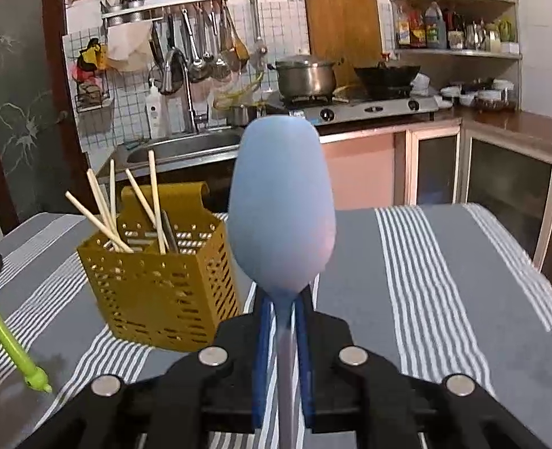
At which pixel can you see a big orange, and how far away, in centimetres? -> not visible
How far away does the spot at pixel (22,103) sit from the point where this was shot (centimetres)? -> 131.7 cm
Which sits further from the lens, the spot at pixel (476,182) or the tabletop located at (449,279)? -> the spot at pixel (476,182)
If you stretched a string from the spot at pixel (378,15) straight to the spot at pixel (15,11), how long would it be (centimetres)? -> 192.2 cm
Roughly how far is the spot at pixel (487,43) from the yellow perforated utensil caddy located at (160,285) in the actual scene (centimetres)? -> 188.5 cm
